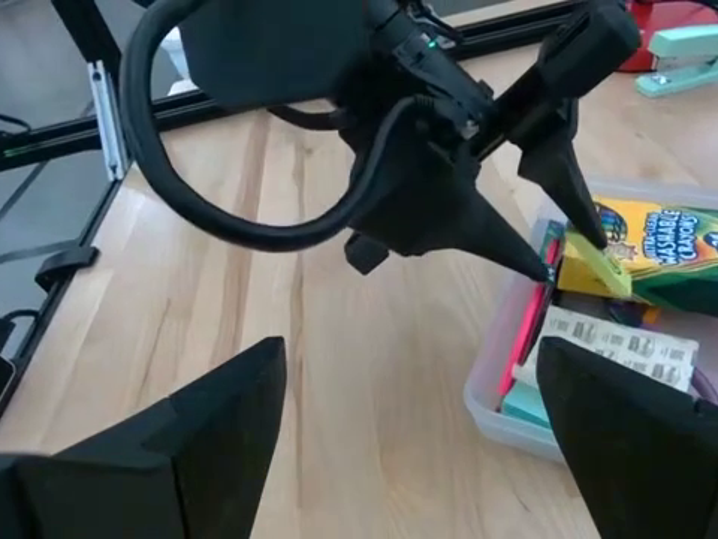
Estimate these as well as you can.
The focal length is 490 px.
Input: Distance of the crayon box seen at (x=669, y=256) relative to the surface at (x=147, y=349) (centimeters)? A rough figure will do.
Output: 37 centimeters
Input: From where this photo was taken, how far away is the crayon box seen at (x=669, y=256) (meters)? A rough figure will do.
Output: Its depth is about 0.28 meters.
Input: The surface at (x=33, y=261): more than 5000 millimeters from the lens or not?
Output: no
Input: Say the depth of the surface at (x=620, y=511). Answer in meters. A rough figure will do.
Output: Looks like 0.08 meters.
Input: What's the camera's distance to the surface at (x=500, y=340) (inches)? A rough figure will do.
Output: Around 12 inches.
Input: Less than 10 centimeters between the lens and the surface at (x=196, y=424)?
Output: yes
